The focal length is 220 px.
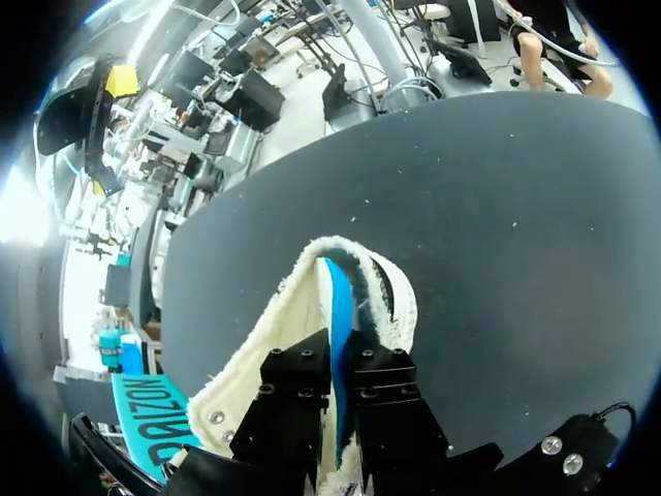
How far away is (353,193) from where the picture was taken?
0.17m

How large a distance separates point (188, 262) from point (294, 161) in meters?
0.27

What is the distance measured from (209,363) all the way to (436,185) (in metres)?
0.33

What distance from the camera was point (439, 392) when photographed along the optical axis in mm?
107

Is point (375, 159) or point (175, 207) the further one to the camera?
point (175, 207)

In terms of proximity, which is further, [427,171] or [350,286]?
[427,171]

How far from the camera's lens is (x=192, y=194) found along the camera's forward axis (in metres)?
2.39

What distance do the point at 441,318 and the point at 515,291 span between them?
52 mm

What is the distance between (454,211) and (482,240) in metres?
0.03

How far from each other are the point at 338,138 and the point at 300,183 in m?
0.06

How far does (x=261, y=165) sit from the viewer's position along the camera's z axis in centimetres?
160.2

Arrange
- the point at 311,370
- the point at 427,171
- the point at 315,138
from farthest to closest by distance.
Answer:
the point at 315,138, the point at 427,171, the point at 311,370

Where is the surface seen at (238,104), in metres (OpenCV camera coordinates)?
(-0.867, -1.310, 1.449)

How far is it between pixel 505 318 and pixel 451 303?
38 millimetres

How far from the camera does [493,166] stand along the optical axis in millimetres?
117

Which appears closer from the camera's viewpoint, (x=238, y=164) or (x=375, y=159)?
(x=375, y=159)

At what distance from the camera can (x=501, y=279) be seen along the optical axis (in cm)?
10.4

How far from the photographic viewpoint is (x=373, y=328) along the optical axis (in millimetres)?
99

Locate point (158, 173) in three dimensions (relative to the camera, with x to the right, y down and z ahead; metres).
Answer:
(-2.950, -1.336, 2.532)

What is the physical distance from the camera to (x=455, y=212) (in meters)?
0.13

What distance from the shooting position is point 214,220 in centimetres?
30.1

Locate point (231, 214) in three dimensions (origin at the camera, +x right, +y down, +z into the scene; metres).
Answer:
(-0.143, -0.054, 0.272)

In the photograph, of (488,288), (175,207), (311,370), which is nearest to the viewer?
(311,370)
